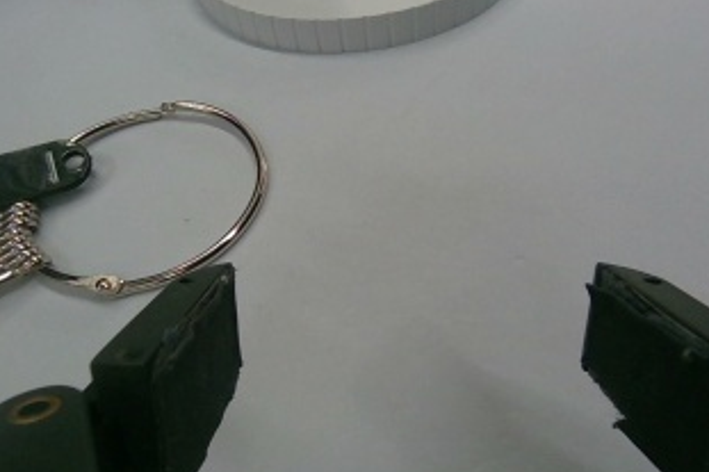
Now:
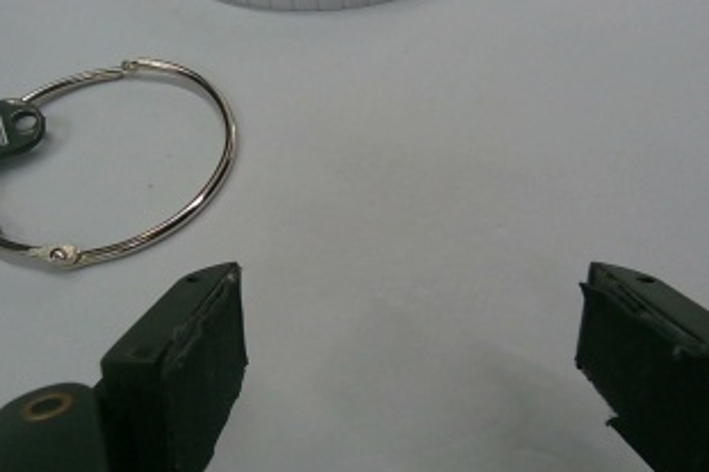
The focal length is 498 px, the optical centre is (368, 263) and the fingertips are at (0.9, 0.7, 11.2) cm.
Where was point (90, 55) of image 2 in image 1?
[132, 97]
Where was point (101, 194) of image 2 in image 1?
[142, 228]
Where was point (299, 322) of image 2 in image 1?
[325, 349]
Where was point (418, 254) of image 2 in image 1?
[437, 282]
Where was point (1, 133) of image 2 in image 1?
[52, 172]
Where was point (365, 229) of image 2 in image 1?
[388, 259]
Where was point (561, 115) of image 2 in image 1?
[575, 140]
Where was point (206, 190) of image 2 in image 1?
[239, 223]
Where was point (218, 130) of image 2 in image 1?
[250, 167]
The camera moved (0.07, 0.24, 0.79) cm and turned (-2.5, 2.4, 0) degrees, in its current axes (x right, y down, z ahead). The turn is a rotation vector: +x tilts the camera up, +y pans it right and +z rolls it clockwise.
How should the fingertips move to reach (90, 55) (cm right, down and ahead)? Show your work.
Same point in image 1: (132, 97)
Lens distortion: small
With the camera's turn undone = (132, 97) rotated by (2.5, -2.4, 0) degrees = (102, 69)
Parallax in y = 69 - 55 = 14 px
Pixels from centre = 69 - 263 = -194 px
Depth = (focal length * move down - pixels from centre * move ahead) / parallax = (498 * 0.24 - (-194) * 0.79) / 14 = (119.52 - (-153.26)) / 14 = 272.78 / 14 = 19.5 cm
Right of the camera: about -11.0 cm
Down from the camera: about -8.3 cm
From the fingertips = (right, down, depth) - fingertips = (-11.0, -8.3, 19.5) - (0.9, 0.7, 11.2) = (-11.9, -9.0, 8.3) cm
Between the fingers? no
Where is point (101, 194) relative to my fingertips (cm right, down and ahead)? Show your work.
Same point in image 1: (142, 228)
Lens distortion: small
With the camera's turn undone = (142, 228) rotated by (2.5, -2.4, 0) degrees = (115, 205)
Parallax in x = 115 - 101 = 14 px
Pixels from centre = 115 - 368 = -253 px
Depth = (focal length * move right - pixels from centre * move ahead) / parallax = (498 * 0.07 - (-253) * 0.79) / 14 = (34.86 - (-199.87)) / 14 = 234.73 / 14 = 16.8 cm
Right of the camera = (x - centre x) * depth / focal length = (101 - 368) * 16.8 / 498 = -9.0 cm
Down from the camera = (y - centre y) * depth / focal length = (194 - 263) * 16.8 / 498 = -2.3 cm
From the fingertips = (right, down, depth) - fingertips = (-9.0, -2.3, 16.8) - (0.9, 0.7, 11.2) = (-9.9, -3.0, 5.6) cm
Between the fingers? no
